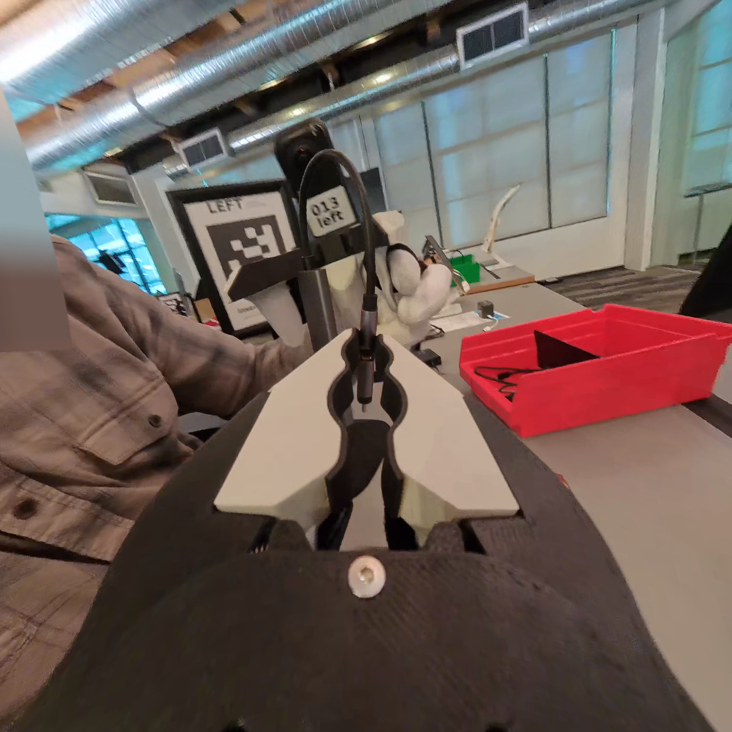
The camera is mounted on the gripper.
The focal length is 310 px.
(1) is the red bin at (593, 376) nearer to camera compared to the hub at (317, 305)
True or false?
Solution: False.
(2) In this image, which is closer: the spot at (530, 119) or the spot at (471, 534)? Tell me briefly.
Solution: The spot at (471, 534), by the look of it.
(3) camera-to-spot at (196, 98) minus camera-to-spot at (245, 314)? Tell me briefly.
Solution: by 224.0 cm
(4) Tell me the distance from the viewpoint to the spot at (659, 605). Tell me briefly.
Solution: About 22.8 cm.
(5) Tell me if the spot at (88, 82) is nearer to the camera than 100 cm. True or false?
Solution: False.
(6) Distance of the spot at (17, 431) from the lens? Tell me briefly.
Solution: About 21.4 cm.
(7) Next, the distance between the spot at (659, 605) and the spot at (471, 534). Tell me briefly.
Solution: It comes to 29.6 cm.
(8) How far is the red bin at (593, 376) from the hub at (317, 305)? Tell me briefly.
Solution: Looks like 39.2 cm.
